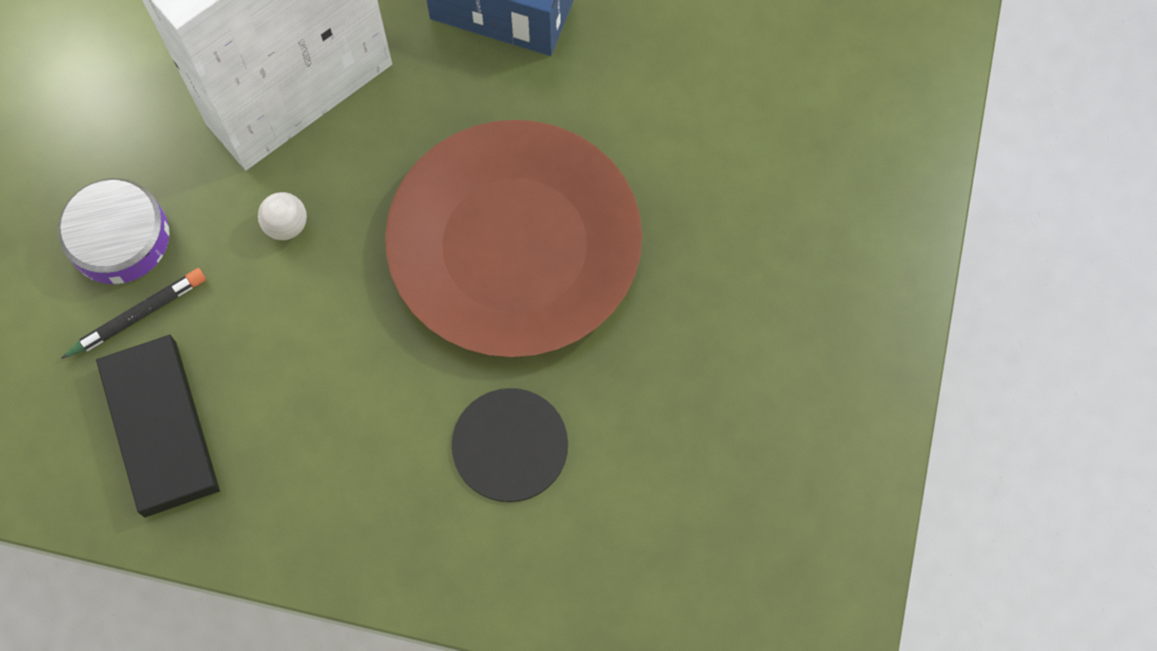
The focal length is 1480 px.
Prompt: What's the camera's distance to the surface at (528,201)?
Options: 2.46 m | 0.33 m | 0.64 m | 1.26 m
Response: 1.26 m

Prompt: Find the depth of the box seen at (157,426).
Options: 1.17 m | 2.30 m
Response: 1.17 m

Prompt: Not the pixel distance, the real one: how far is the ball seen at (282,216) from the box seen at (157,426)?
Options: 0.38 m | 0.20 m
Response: 0.20 m

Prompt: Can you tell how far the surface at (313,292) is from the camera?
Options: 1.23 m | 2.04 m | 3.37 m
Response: 1.23 m

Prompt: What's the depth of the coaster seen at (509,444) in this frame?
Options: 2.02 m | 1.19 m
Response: 1.19 m

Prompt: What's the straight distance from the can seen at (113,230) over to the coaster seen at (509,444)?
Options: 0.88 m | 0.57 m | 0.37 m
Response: 0.37 m

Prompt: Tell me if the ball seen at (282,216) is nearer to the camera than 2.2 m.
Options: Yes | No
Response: Yes

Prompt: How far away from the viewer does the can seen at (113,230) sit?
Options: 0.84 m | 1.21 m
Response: 1.21 m

